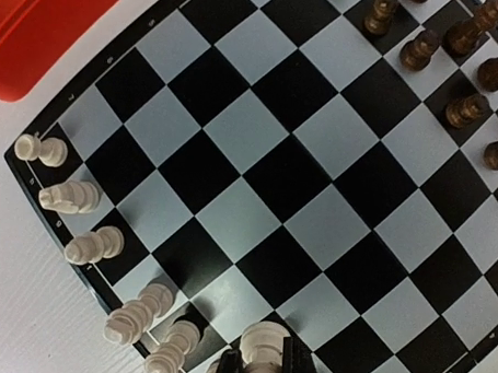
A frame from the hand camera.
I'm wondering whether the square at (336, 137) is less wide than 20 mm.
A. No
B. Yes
A
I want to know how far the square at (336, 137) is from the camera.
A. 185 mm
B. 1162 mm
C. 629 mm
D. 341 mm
A
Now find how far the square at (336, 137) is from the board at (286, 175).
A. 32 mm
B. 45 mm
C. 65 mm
A
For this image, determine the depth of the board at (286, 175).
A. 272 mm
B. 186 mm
B
